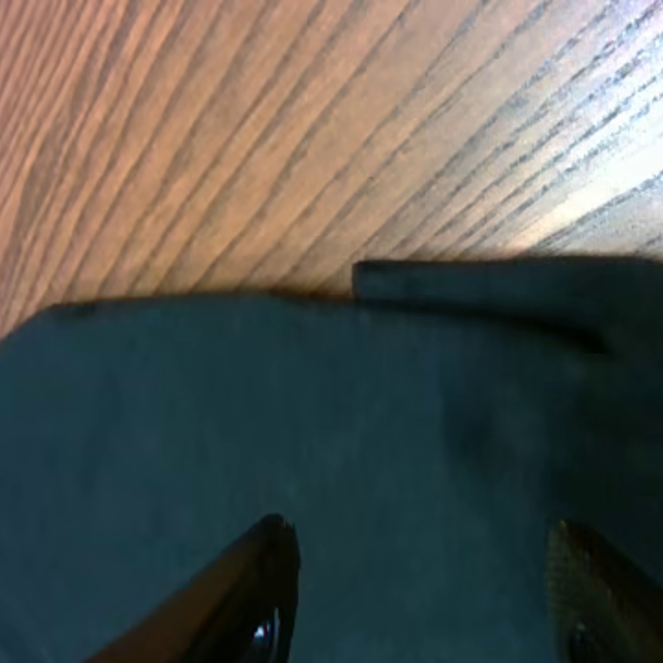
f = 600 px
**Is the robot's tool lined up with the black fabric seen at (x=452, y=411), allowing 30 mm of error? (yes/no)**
yes

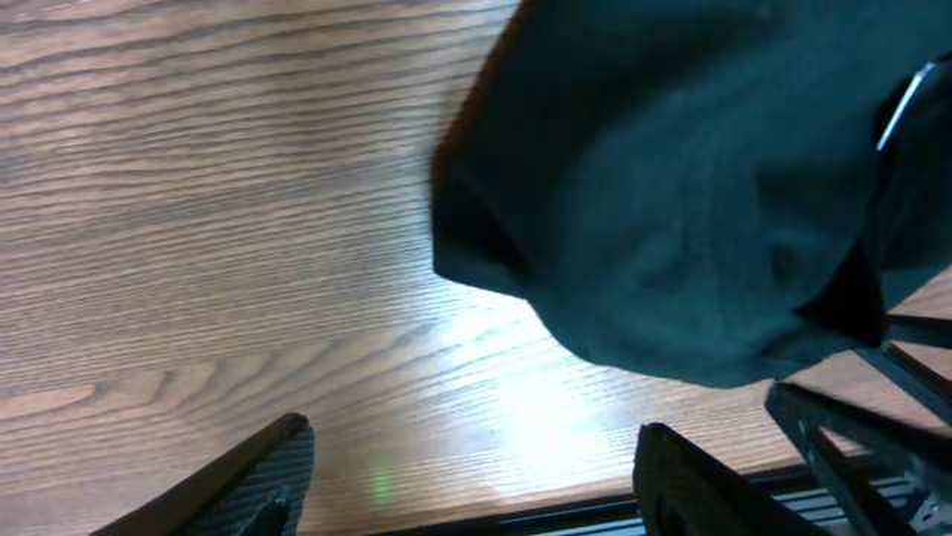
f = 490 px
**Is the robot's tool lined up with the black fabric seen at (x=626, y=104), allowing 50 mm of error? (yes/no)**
no

